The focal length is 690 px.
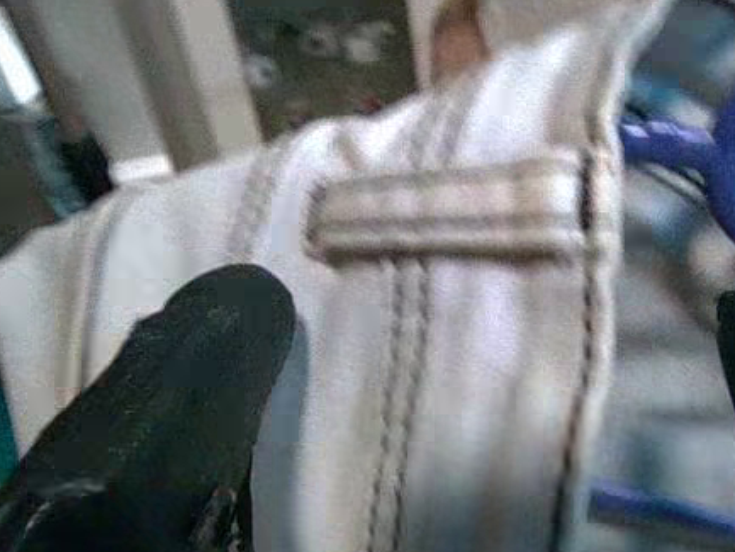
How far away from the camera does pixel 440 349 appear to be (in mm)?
101

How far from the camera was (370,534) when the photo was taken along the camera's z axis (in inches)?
3.91

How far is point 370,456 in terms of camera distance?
10.2cm

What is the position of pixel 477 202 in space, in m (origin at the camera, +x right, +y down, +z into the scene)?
(0.017, -0.011, 0.105)

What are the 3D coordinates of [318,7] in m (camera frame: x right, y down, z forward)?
(-0.065, -0.363, 0.930)

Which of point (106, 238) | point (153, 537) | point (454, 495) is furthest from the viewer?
point (106, 238)

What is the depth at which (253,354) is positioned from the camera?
0.286 feet

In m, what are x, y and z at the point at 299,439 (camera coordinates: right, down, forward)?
(-0.010, 0.024, 0.105)

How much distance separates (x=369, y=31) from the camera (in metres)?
0.923

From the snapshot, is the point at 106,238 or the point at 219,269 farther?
the point at 106,238

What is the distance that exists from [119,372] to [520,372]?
50 mm

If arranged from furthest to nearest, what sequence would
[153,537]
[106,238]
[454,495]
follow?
[106,238]
[454,495]
[153,537]

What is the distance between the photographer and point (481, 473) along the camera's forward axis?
92 mm

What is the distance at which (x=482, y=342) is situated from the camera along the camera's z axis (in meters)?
0.097

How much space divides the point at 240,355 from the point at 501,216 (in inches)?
1.68

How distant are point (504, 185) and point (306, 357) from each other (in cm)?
4.1

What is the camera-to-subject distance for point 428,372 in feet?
0.333

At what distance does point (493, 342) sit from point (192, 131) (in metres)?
0.886

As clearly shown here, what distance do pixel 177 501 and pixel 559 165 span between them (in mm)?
67

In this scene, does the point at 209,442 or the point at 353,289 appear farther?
the point at 353,289

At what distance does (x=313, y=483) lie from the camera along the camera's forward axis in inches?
4.07

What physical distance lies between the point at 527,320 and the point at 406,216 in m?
0.029

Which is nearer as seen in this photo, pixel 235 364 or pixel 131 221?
pixel 235 364
